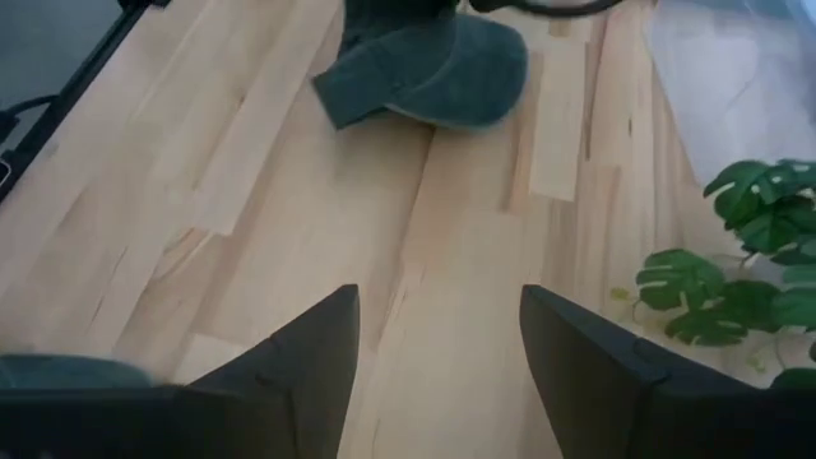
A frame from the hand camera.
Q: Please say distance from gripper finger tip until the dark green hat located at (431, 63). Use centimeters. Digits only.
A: 30.3
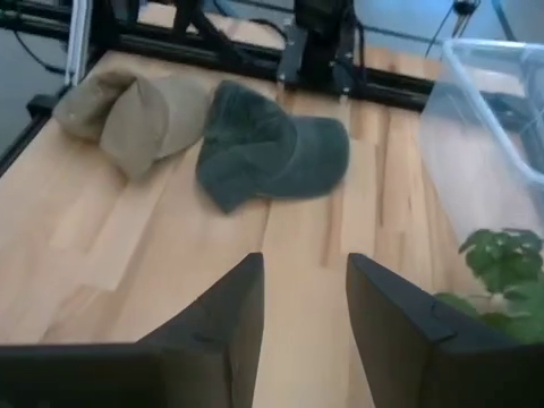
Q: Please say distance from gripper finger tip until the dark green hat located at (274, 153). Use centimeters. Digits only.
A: 36.9
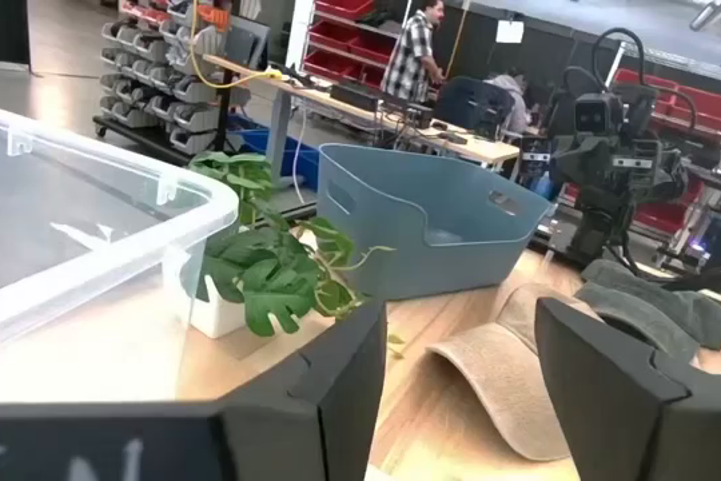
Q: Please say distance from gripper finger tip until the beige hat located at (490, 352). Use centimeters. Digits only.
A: 26.3
